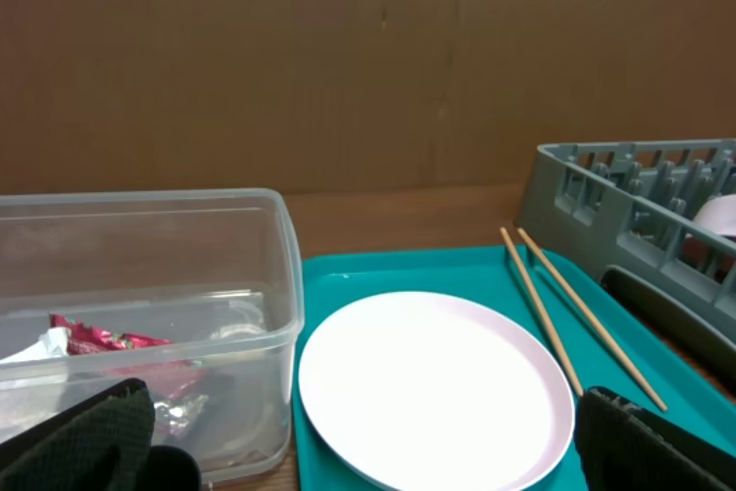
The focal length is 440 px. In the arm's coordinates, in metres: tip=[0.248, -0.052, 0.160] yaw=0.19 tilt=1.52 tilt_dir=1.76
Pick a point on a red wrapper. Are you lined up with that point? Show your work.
Red wrapper: at (172, 381)
Spot straight below the gripper: below the image
Gap right in the image ≈ -0.082 m
Gap up in the image ≈ 0.080 m
Image right, in the arm's axes = (cos(yaw), sin(yaw)) = (cos(0.19), sin(0.19)) = (0.982, 0.189)
Image up, in the arm's axes = (-sin(yaw), cos(yaw)) = (-0.189, 0.982)
Move = gap right × image right + gap up × image up = -0.082 × (0.982, 0.189) + 0.080 × (-0.189, 0.982) = (-0.096, 0.063) m
New position = tip + move = (0.248, -0.052) + (-0.096, 0.063) = (0.152, 0.011) m
Length of the move = √((-0.096)² + 0.063²) = 0.115 m
Lined up (within 0.02 m)? 0.115 ≥ 0.02, so no
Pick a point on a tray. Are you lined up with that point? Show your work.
Tray: at (466, 273)
Spot straight below the gripper: below the image
Gap right in the image ≈ 0.116 m
Gap up in the image ≈ 0.324 m
Image right, in the arm's axes = (cos(yaw), sin(yaw)) = (cos(0.19), sin(0.19)) = (0.982, 0.189)
Image up, in the arm's axes = (-sin(yaw), cos(yaw)) = (-0.189, 0.982)
Move = gap right × image right + gap up × image up = 0.116 × (0.982, 0.189) + 0.324 × (-0.189, 0.982) = (0.053, 0.340) m
New position = tip + move = (0.248, -0.052) + (0.053, 0.340) = (0.301, 0.288) m
Length of the move = √(0.053² + 0.340²) = 0.344 m
Lined up (within 0.02 m)? 0.344 ≥ 0.02, so no
